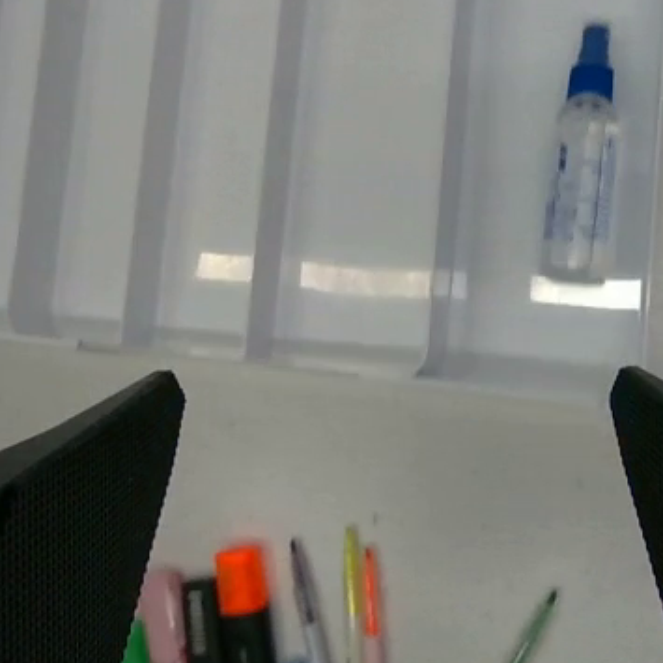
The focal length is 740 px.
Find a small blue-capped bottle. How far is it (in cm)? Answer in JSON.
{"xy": [581, 202], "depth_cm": 35.5}
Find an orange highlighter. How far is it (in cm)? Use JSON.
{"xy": [374, 641], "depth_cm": 39.0}
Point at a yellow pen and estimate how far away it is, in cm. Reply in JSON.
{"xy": [353, 553], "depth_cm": 39.9}
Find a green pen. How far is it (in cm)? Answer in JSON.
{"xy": [535, 624], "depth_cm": 37.1}
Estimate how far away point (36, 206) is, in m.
0.47
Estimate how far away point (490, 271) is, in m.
0.39
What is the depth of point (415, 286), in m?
0.40
